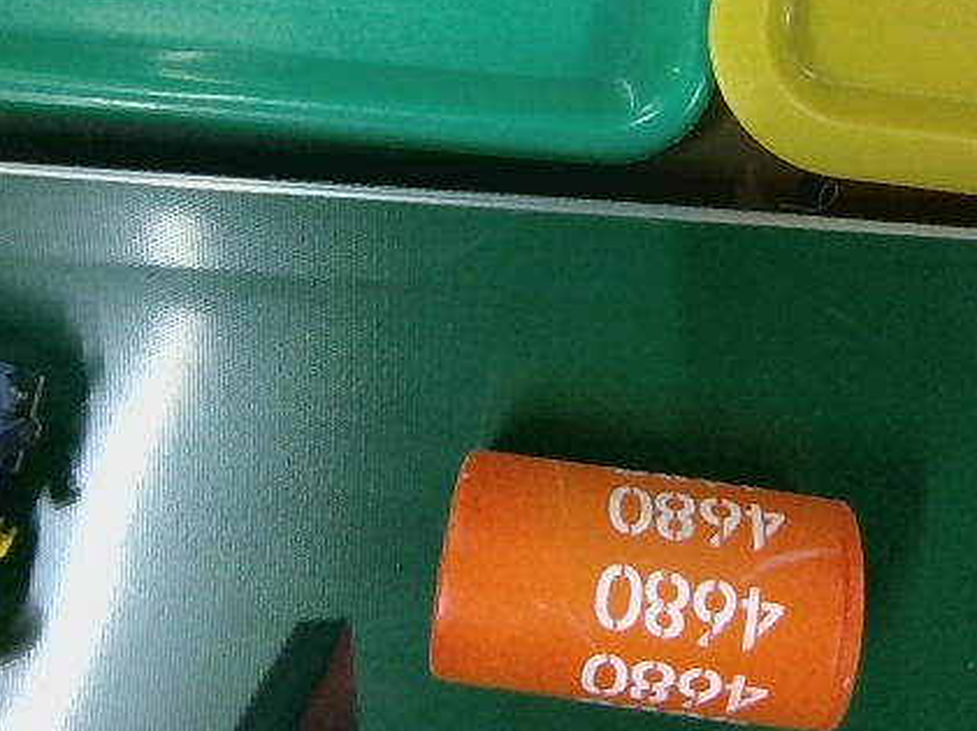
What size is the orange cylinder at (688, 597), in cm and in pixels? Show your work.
True size ≈ 8.0 cm
Opposite edges: (441, 563), (861, 621)
Size in pixels = √((861 - 441)² + (621 - 563)²) = 424 px
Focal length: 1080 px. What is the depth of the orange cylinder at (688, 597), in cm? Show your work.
Distance = focal length × true size / size in pixels = 1080 × 8.0 / 424 = 20.4 cm
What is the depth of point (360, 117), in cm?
27.2
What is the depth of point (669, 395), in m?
0.235
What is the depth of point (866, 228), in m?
0.233
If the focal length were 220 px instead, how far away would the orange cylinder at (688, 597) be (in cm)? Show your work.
Distance = focal length × true size / size in pixels = 220 × 8.0 / 424 = 4.2 cm
